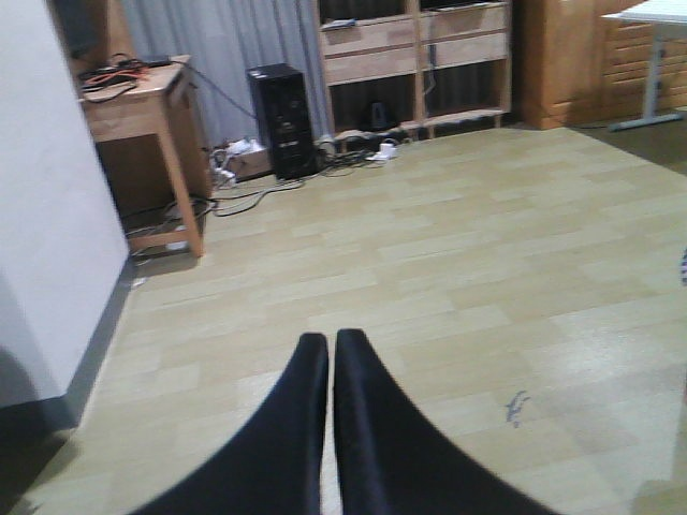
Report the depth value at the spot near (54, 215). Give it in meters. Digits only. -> 1.6
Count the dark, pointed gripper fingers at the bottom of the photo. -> There are two dark gripper fingers.
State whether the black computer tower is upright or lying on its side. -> Standing upright
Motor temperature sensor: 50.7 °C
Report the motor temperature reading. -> 50.7 °C
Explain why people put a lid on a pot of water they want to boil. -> A lid traps heat so the water boils sooner.
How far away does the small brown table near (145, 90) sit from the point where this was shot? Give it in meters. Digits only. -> 2.0
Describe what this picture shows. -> A room with a shiny pale floor, wooden furniture, tangled cables and a black computer tower near a grey curtain, seen past a dark gripper.
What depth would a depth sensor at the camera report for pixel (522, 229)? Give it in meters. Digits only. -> 2.2
